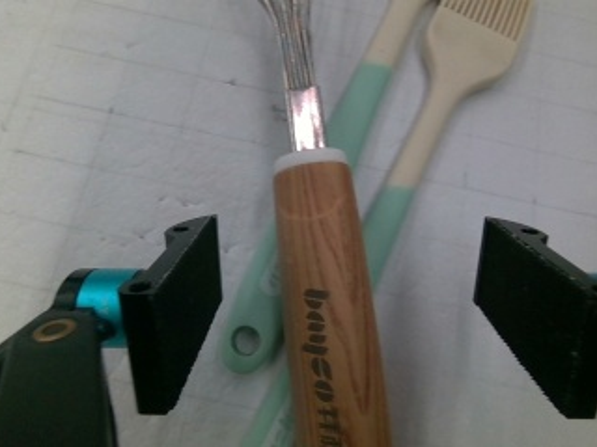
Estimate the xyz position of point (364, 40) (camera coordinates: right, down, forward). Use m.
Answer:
(0.024, -0.066, 0.144)

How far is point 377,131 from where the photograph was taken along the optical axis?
0.136 metres

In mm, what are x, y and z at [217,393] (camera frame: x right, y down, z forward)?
(-23, 48, 115)

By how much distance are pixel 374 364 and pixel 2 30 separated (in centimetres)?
16.0

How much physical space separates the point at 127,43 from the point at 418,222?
0.379 feet

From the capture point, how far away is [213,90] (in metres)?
0.137

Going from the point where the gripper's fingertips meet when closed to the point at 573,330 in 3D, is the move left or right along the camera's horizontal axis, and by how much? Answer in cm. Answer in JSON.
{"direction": "right", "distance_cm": 3.3}

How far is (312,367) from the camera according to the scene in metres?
0.094

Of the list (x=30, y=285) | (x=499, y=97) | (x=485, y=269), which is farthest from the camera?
(x=499, y=97)

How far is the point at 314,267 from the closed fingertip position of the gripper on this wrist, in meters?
0.018

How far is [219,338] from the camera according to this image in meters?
0.118

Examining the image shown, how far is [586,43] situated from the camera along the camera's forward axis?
14.8 cm

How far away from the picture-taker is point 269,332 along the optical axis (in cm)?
11.2

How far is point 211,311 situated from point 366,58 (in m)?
0.100

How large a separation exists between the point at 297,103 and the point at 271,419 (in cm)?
9.3

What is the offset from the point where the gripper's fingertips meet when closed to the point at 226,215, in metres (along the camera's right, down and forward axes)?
(-0.035, -0.010, 0.014)

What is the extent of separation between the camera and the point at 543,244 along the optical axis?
0.262ft

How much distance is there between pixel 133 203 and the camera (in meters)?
0.127

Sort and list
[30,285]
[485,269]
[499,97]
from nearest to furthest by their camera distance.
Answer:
1. [485,269]
2. [30,285]
3. [499,97]

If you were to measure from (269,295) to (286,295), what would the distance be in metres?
0.013

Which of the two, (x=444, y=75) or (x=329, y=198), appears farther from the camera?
(x=444, y=75)

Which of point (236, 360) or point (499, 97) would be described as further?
point (499, 97)

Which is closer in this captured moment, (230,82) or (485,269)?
(485,269)

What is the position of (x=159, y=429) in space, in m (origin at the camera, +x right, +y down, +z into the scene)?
(-0.038, 0.057, 0.112)

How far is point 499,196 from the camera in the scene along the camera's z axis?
13.2cm

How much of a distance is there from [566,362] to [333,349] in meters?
0.046

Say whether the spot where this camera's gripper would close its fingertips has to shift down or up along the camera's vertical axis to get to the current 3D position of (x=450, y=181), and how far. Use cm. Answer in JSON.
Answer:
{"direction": "up", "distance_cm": 2.1}
